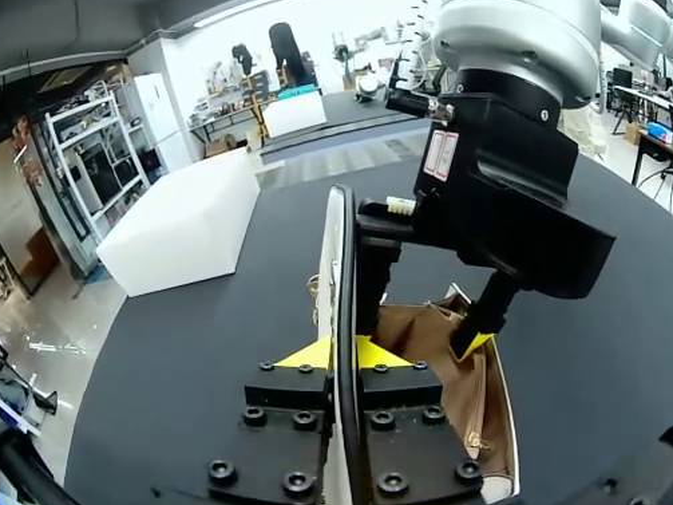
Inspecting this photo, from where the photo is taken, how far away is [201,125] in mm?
4733

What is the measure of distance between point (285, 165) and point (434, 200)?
3.020ft

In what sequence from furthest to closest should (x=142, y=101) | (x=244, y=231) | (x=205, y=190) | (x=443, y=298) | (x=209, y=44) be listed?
(x=209, y=44)
(x=142, y=101)
(x=244, y=231)
(x=205, y=190)
(x=443, y=298)

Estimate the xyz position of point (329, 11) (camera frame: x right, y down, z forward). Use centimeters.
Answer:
(-15.1, -442.5, 382.6)

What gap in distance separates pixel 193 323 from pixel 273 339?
0.554 ft

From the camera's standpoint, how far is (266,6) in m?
3.67

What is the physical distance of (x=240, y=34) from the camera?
13.052 ft

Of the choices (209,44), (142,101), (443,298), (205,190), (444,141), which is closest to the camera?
(444,141)

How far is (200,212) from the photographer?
1.467 ft

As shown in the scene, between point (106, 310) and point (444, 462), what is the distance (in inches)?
120.49

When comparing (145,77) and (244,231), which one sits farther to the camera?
(145,77)

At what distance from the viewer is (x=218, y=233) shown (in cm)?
49.6

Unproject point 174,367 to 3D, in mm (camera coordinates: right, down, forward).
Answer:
(-254, 184, 367)

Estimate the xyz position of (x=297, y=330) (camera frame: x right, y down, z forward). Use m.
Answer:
(-0.055, 0.110, 0.390)

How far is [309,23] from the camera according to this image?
156.03 inches

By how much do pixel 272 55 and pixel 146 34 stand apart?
104.14 inches

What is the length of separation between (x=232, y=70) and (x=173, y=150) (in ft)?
6.38

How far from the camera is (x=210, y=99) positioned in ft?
15.39

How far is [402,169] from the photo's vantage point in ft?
2.39

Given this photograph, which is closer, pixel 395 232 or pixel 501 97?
pixel 501 97

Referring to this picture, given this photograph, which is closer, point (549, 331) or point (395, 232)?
point (395, 232)

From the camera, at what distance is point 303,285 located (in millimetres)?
459

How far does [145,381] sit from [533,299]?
604 millimetres
